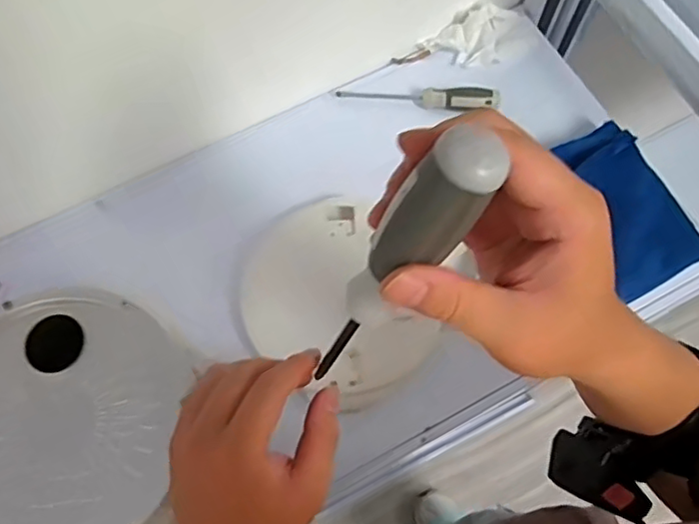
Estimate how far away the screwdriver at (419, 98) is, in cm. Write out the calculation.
Edge pixels: (336, 97), (499, 97)
Real size across the view ~ 19.1 cm
Apparent size = 499 - 336 = 163 px
Focal length ~ 600 px
Distance from the camera = focal length * real size / apparent size = 600 * 19.1 / 163 = 70.3 cm
